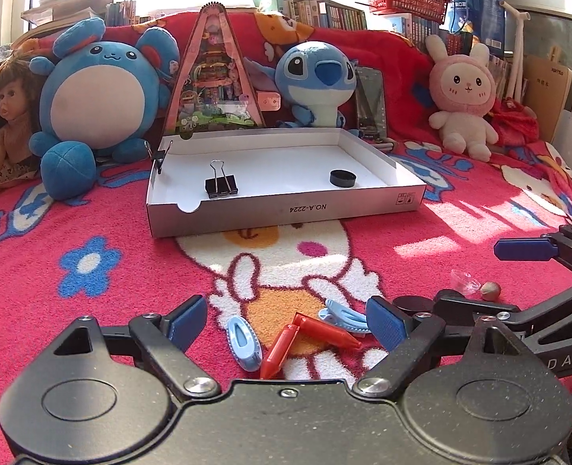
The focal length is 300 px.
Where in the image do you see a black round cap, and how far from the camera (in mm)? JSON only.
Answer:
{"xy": [342, 177], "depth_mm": 368}

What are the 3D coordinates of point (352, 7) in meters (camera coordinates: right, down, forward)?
(0.153, -0.519, 0.526)

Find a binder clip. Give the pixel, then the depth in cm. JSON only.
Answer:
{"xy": [221, 184], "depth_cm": 32.2}

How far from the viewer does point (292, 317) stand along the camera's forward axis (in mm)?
194

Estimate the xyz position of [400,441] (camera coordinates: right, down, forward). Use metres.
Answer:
(0.021, 0.039, 0.042)

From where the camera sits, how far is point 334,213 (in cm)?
29.4

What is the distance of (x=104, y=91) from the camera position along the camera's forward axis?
32.2cm

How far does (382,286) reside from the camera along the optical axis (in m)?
0.226

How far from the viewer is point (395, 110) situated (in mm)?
590

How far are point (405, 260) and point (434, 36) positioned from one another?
25.18 inches

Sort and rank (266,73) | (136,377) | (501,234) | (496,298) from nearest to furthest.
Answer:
(136,377), (496,298), (501,234), (266,73)

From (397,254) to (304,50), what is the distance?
14.34 inches

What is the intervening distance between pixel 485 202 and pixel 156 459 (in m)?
0.478

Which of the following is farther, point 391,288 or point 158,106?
point 158,106

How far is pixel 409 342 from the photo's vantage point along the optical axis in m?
0.078

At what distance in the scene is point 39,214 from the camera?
264mm

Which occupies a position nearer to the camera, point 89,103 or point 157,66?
point 89,103

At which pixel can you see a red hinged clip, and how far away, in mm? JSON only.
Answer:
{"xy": [280, 348], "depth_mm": 162}

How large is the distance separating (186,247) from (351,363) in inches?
6.47

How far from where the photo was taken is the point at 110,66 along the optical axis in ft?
1.045

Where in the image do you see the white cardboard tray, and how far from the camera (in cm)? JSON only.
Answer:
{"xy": [290, 215], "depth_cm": 27.9}
